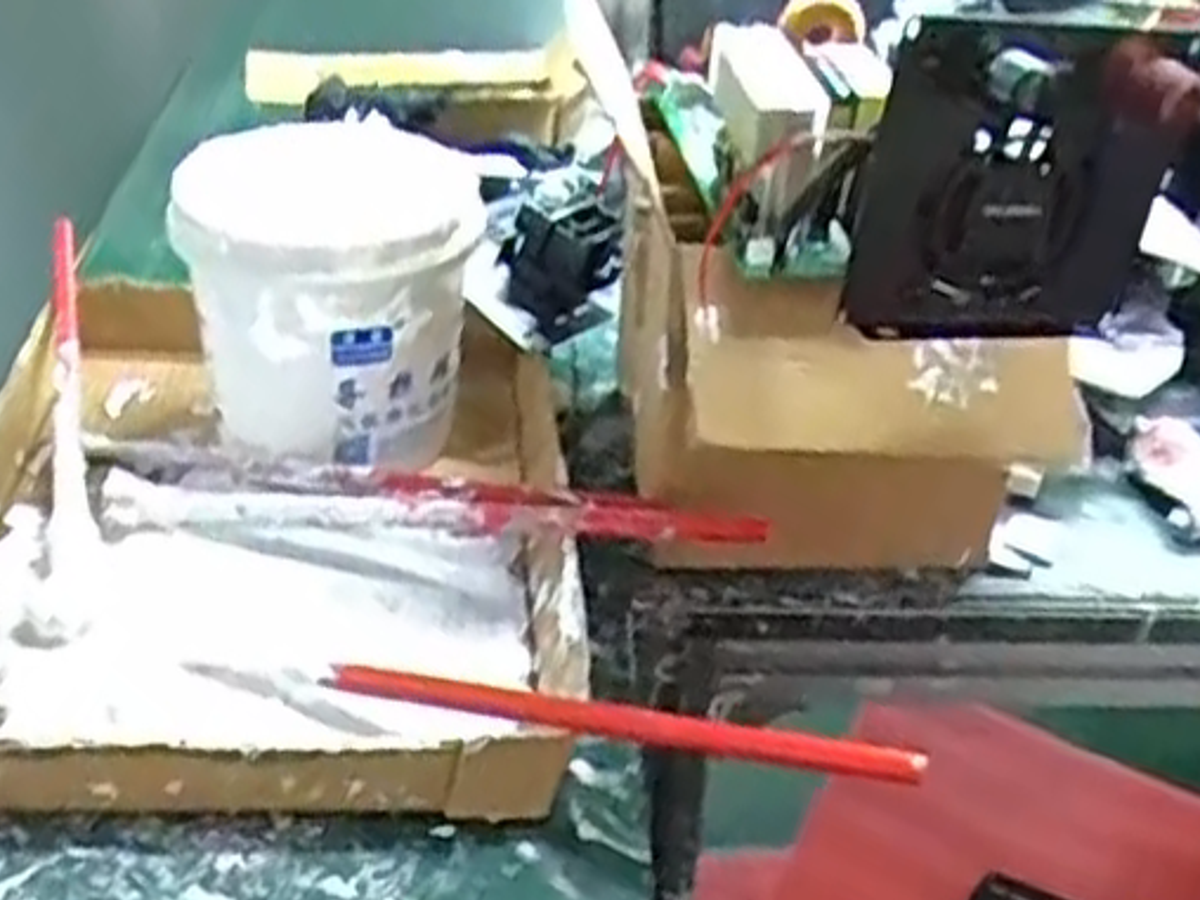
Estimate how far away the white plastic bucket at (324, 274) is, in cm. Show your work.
Endpoints: (324, 122), (324, 460)
Actual span ≈ 14.6 cm
Span in pixels = 460 − 122 = 338 px
Focal length ≈ 1440 px
Depth = focal length × actual span ÷ span in pixels = 1440 × 14.6 ÷ 338 = 62.2 cm
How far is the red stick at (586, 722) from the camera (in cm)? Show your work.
Endpoints: (325, 677), (923, 771)
Actual span ≈ 19.1 cm
Span in pixels = √((923 − 325)² + (771 − 677)²) = 605 px
Depth = focal length × actual span ÷ span in pixels = 1440 × 19.1 ÷ 605 = 45.5 cm
